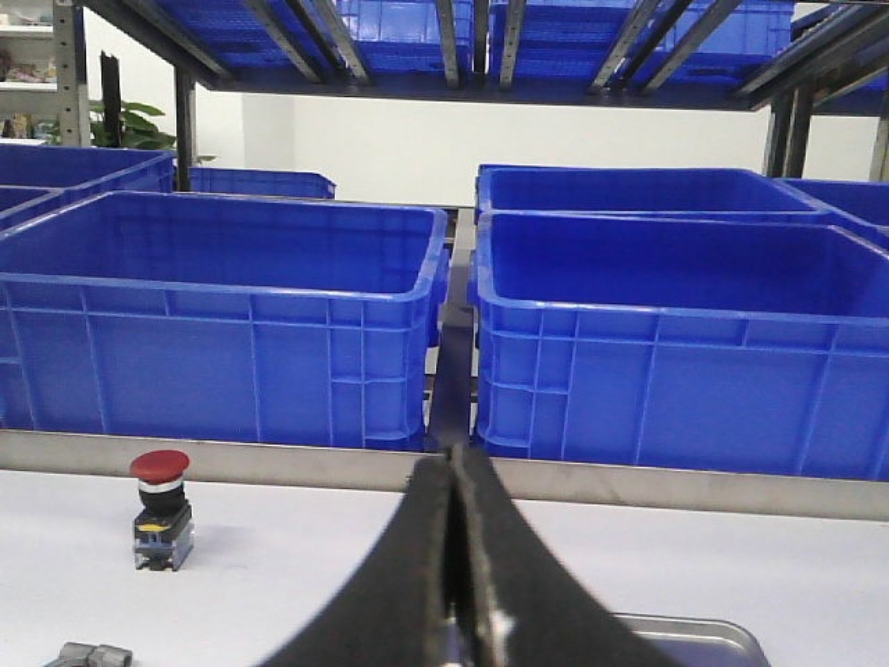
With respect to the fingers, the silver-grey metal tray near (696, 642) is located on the right.
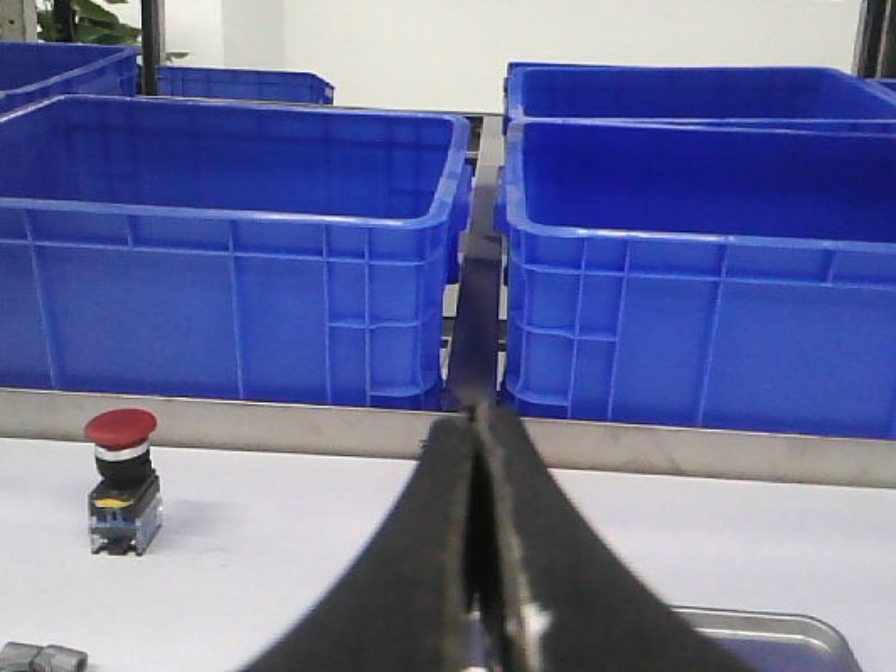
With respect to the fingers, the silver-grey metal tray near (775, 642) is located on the right.
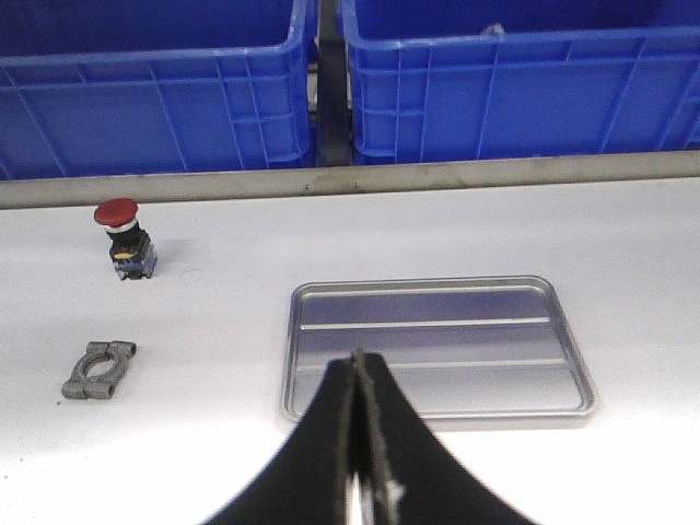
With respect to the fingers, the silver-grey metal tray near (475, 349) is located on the right.
